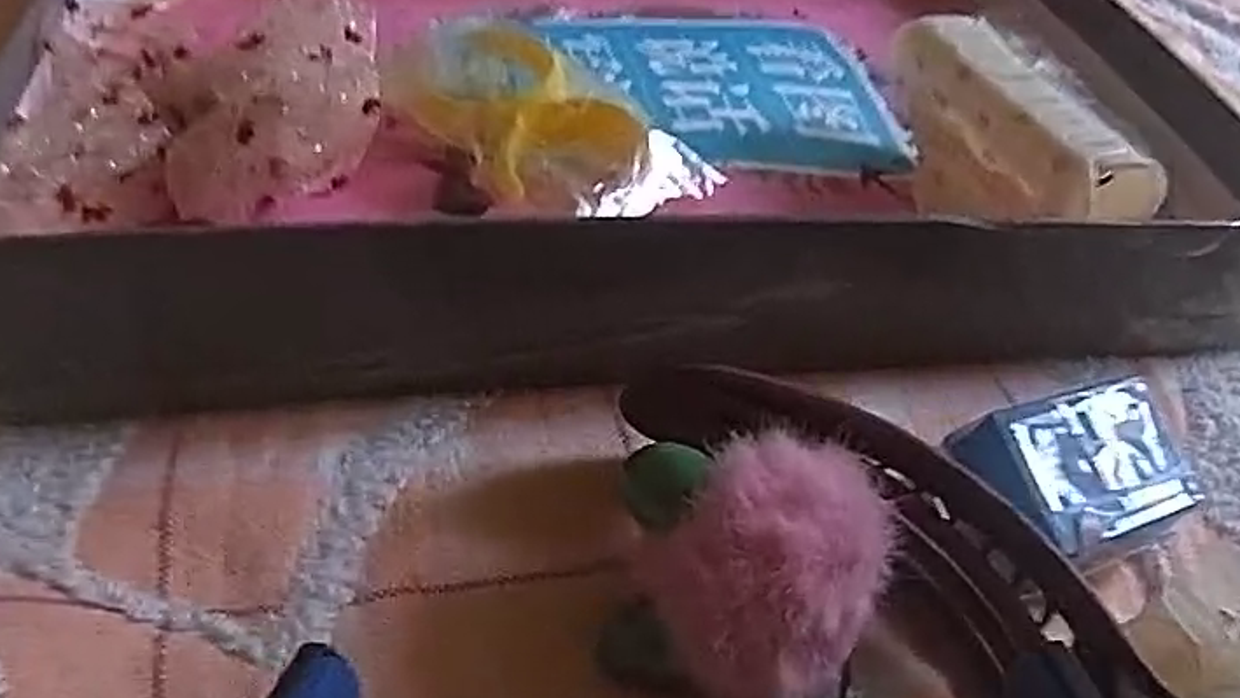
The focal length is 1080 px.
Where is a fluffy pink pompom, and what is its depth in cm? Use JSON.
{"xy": [759, 588], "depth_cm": 13.6}
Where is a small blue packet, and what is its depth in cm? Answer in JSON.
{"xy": [1090, 460], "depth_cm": 17.7}
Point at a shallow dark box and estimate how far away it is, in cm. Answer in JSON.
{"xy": [98, 319], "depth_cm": 15.8}
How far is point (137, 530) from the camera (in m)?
0.156
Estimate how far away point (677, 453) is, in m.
0.154
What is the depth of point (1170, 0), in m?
0.427
